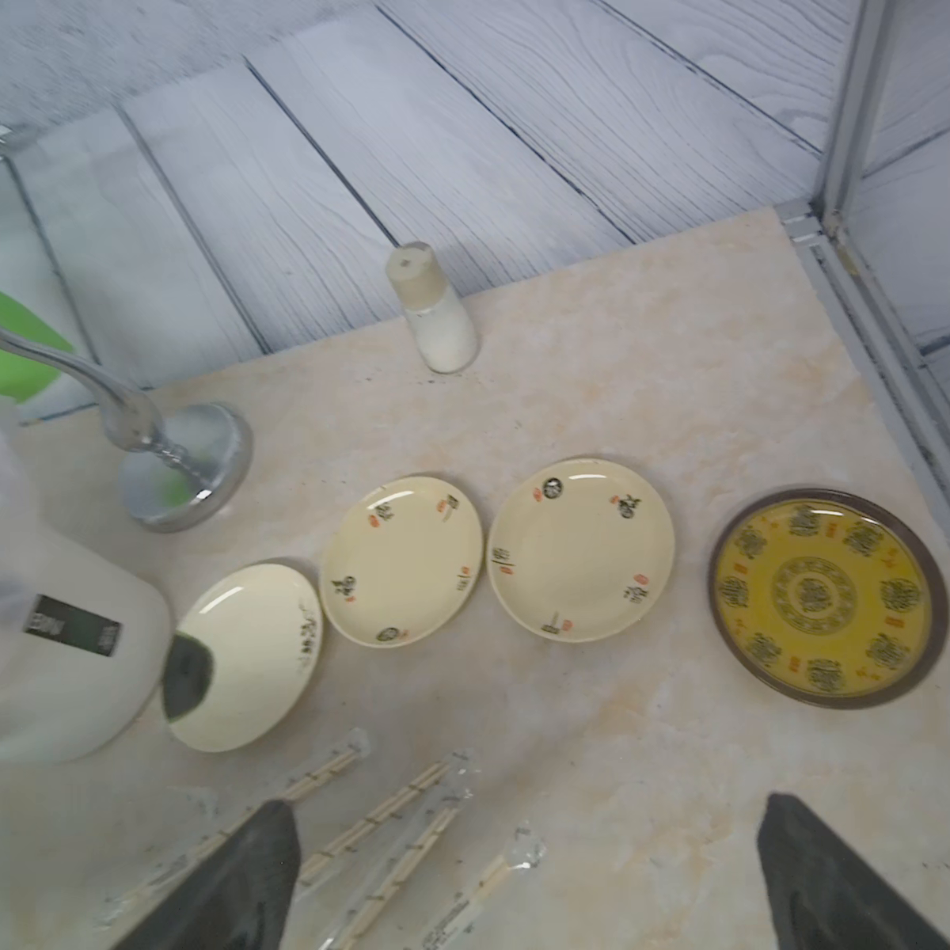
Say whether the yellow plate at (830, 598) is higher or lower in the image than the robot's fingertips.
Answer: higher
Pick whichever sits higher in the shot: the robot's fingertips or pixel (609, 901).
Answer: the robot's fingertips
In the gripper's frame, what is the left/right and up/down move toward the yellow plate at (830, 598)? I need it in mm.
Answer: right 202 millimetres, down 130 millimetres
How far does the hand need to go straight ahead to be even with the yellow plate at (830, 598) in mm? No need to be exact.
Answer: 240 millimetres
